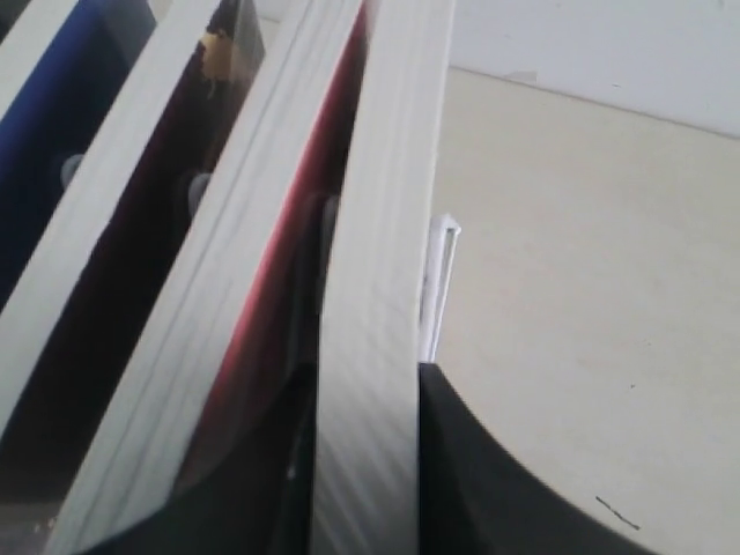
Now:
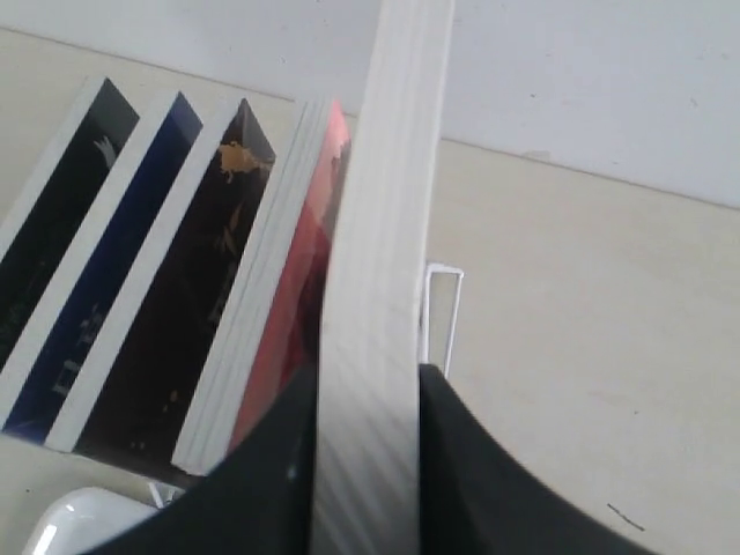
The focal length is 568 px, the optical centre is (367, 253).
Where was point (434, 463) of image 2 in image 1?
on the gripper
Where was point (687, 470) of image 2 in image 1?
[690, 457]
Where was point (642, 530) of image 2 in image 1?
[637, 528]
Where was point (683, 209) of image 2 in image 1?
[695, 146]
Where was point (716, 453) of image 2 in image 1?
[725, 437]
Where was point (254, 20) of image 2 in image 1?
out of view
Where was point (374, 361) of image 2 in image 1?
moved
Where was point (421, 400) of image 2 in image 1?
on the gripper
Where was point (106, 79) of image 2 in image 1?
out of view
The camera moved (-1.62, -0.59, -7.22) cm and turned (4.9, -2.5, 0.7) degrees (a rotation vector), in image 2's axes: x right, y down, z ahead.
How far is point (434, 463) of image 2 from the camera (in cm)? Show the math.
In image 1: it moves with the camera, so can't triangulate
Depth ≈ 8.2 cm
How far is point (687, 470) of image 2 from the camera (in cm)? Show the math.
In image 1: (690, 457)
Lens distortion: small
Without the rotation = (690, 457) rotated by (-4.9, 2.5, -0.7) degrees = (739, 516)
Parallax in x = 739 − 687 = 52 px
Pixels from centre = 739 − 367 = 372 px
Depth = (focal length × move right − pixels from centre × move ahead) / parallax = (568 × (-1.62) − 372 × (-7.22)) / 52 = (-920.16 − (-2685.84)) / 52 = 1765.68 / 52 = 34.0 cm
